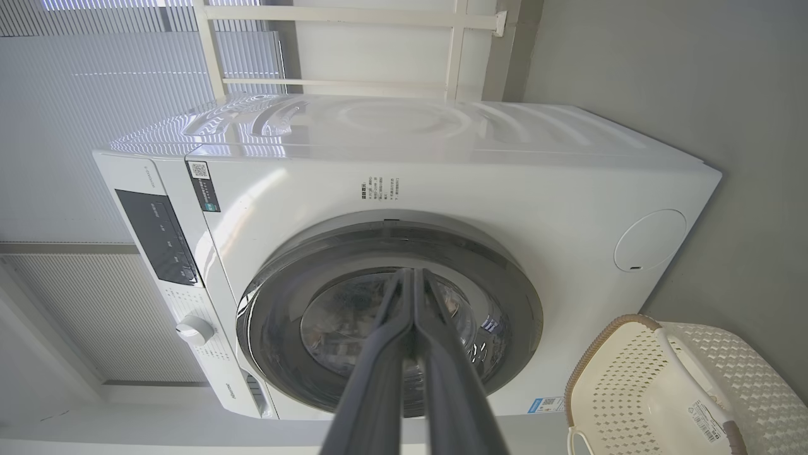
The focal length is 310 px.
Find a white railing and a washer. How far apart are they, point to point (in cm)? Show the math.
White railing: pixel (452, 19), depth ≈ 87.9 cm
Washer: pixel (295, 193), depth ≈ 35.1 cm
Difference across the image ≈ 62.2 cm
Depth difference = 87.9 - 35.1 = 52.8 cm
Straight-line distance = sqrt(difference across the image^2 + depth difference^2) = sqrt(62.2^2 + 52.8^2) = 81.6 cm
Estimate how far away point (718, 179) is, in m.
0.36
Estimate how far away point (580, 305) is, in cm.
47.5
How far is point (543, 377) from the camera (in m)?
0.59
